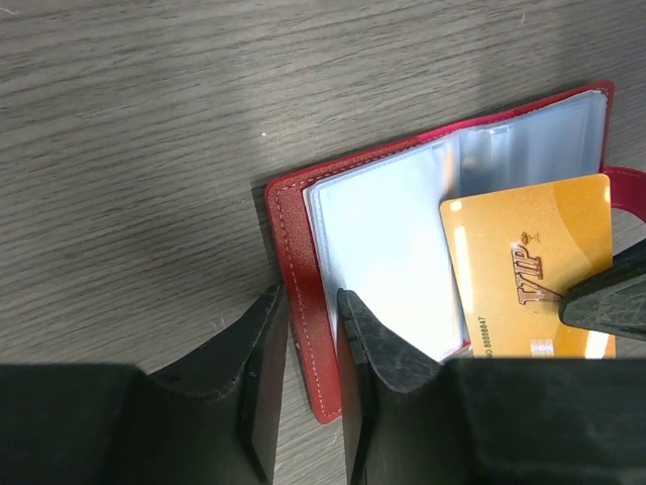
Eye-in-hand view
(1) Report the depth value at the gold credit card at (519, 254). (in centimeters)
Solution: 16.3 centimeters from the camera.
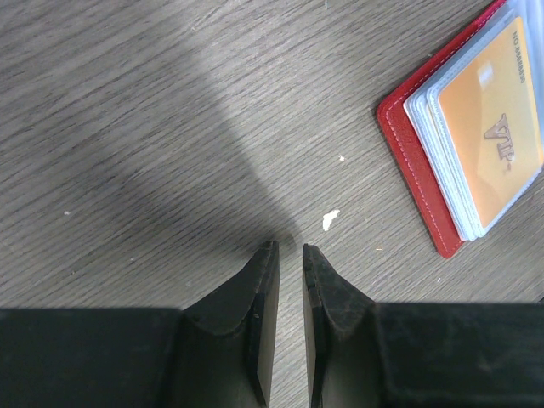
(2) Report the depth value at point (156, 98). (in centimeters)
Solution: 11.3 centimeters from the camera.
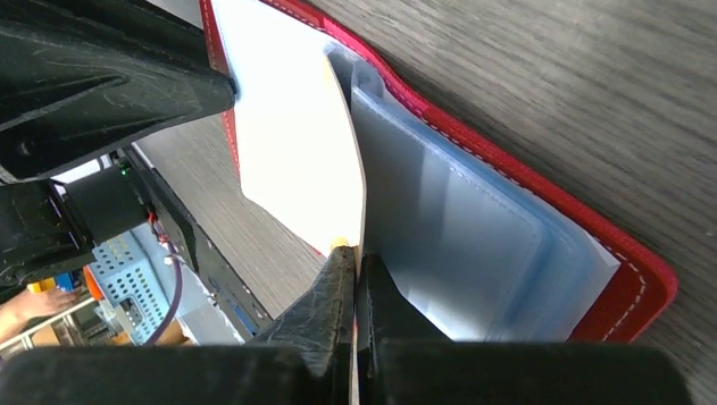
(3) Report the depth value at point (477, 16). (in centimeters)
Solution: 9.2 centimeters from the camera.
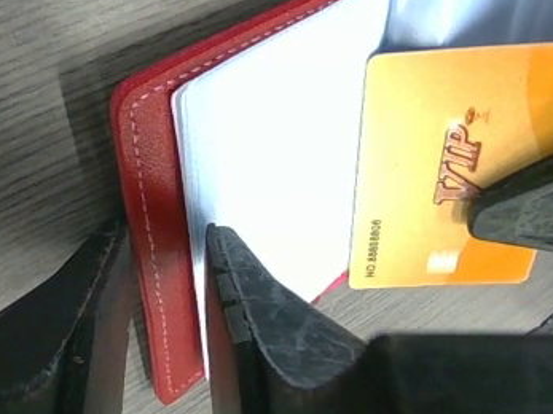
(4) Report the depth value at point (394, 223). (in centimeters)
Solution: 20.1 centimeters from the camera.
